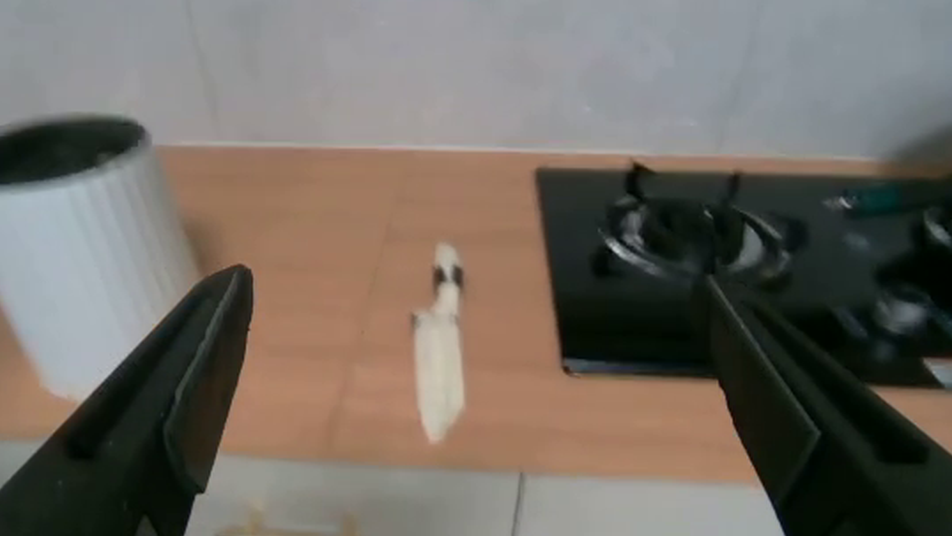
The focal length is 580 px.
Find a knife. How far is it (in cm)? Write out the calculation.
Location: (439, 345)
Endpoints: (414, 343), (460, 342)
Size in pixels = sqrt((460 - 414)**2 + (343 - 342)**2) = 46 px
Actual size ~ 4.2 cm
Distance = focal length * actual size / size in pixels = 580 * 4.2 / 46 = 53.0 cm
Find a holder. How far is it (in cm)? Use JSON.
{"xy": [71, 241], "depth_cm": 39.7}
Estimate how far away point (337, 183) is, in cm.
80.1
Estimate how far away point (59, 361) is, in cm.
44.5
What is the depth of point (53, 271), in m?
0.400
